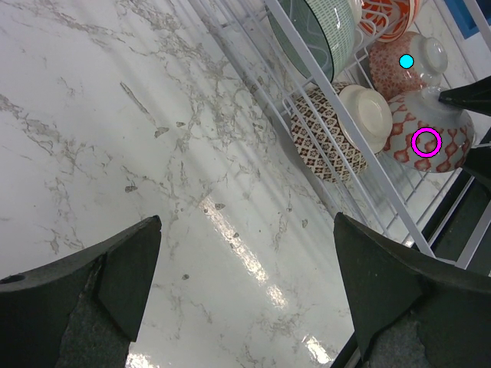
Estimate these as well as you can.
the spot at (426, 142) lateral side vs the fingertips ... right
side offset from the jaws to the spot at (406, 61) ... 7.9 inches right
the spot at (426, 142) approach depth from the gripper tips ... 6.2 inches
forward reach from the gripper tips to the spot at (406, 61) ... 11.0 inches
